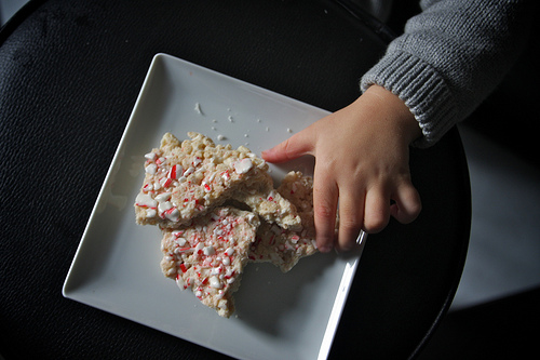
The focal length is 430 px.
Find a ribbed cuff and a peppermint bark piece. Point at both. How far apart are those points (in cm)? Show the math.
Ribbed cuff: at (416, 92), depth ≈ 26.4 cm
Peppermint bark piece: at (204, 184), depth ≈ 25.7 cm
Difference across the image ≈ 14.0 cm
Depth difference = 26.4 − 25.7 = 0.7 cm
Straight-line distance = √(difference across the image² + depth difference²) = √(14.0² + 0.7²) = 14.0 cm
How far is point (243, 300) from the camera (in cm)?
27.2
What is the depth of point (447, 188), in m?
0.295
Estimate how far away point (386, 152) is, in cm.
26.7
